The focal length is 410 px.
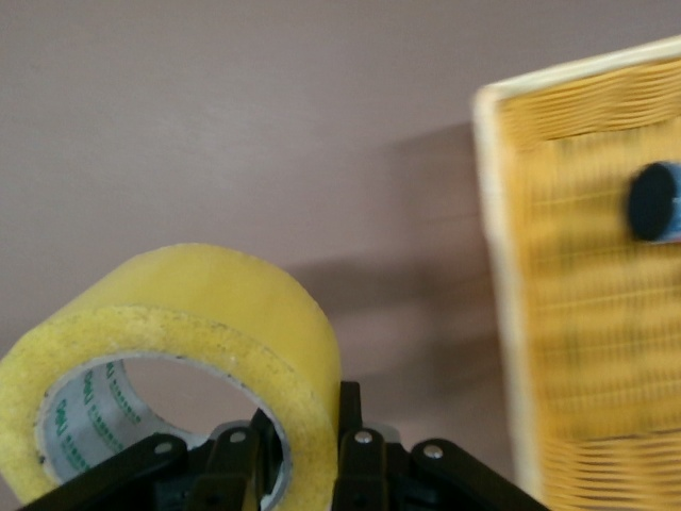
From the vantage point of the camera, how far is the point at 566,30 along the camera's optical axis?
26.1cm

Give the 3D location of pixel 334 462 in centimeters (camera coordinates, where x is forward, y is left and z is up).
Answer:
(12.5, 0.3, -6.3)

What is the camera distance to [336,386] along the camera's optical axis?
14.2 centimetres

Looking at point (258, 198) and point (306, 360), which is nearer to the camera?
point (306, 360)

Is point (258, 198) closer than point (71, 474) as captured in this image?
No

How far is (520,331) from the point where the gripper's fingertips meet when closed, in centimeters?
12.8

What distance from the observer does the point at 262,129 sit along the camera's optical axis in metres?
0.28

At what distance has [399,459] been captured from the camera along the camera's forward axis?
0.376 feet

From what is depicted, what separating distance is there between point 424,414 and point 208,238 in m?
0.20

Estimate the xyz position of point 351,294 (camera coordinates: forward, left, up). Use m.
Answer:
(0.289, -0.006, -0.026)

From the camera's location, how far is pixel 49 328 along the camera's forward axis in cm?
11.0

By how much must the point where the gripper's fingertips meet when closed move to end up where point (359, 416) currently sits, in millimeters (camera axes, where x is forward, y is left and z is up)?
(-31, -16, 8)

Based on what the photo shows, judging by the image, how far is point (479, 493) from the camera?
9.4 cm

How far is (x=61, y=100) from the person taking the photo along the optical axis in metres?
0.28

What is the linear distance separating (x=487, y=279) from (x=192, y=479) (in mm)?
228

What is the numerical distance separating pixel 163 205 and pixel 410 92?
0.19 metres

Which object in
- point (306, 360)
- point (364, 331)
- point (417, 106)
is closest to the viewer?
point (306, 360)

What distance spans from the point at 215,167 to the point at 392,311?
15.8 cm

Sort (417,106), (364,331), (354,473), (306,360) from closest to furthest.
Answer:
(354,473) < (306,360) < (417,106) < (364,331)

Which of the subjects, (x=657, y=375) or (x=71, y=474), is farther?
(x=657, y=375)

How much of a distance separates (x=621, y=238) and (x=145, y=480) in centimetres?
29.8

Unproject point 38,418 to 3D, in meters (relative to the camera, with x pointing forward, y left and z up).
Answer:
(0.120, 0.089, -0.048)

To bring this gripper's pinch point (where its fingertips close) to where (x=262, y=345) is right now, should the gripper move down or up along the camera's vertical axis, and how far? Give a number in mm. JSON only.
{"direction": "up", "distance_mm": 36}

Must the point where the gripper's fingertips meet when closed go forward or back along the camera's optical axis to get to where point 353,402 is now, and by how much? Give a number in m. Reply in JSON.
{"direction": "back", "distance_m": 0.024}

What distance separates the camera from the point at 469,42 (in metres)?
0.26

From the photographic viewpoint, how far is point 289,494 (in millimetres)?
128

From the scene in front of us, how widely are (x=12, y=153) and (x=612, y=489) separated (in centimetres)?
47.0
